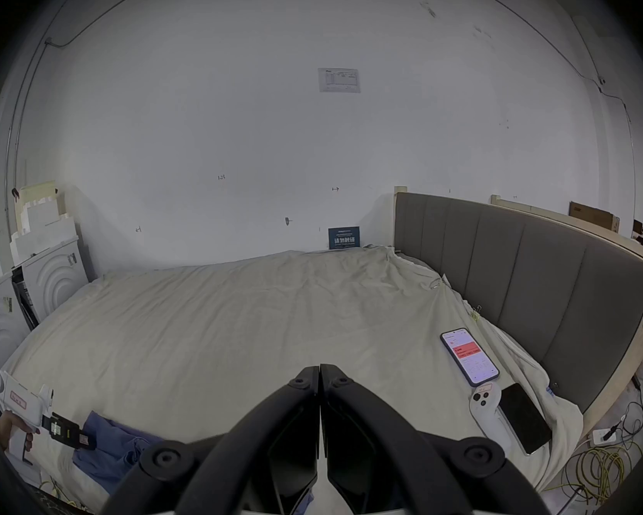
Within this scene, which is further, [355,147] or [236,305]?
[355,147]

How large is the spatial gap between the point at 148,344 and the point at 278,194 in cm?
91.3

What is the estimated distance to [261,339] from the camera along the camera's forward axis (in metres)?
0.51

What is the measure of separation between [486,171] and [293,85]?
52.93 inches

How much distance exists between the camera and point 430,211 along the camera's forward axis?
748 mm

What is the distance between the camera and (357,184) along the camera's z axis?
1.15 m

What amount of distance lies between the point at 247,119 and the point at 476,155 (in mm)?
1427

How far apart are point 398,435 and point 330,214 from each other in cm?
117.3

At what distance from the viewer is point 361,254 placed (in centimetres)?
105.3

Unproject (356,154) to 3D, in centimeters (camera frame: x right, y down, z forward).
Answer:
(18.4, -55.8, 109.6)

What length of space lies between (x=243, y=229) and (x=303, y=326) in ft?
2.60

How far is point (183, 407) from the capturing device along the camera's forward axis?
0.30 meters

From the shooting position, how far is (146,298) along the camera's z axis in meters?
0.72

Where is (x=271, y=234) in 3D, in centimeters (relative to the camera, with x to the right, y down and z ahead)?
(-27.3, -12.9, 118.5)

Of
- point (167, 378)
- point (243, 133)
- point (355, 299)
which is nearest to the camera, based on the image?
point (167, 378)

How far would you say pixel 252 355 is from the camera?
1.493 ft

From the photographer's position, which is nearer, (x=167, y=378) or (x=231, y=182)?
(x=167, y=378)

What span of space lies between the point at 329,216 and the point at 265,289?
0.59m

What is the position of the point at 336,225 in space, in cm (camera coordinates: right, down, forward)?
(8.2, -17.8, 120.7)

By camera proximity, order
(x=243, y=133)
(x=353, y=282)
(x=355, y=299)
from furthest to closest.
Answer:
(x=243, y=133)
(x=353, y=282)
(x=355, y=299)

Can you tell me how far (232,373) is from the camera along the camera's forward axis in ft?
1.32

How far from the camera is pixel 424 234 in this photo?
809 mm

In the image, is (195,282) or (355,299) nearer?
(355,299)
